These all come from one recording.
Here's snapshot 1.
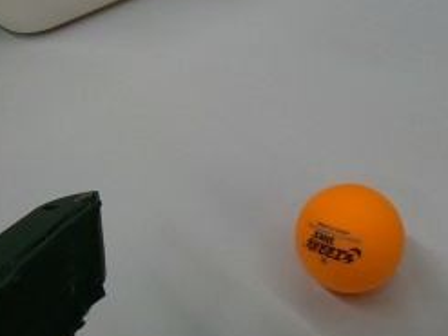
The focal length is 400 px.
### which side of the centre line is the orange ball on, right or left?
right

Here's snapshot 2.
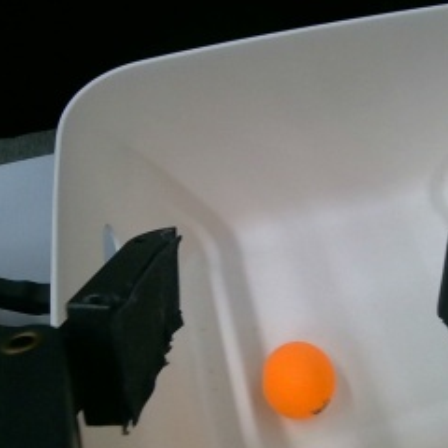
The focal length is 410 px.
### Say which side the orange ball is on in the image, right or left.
right

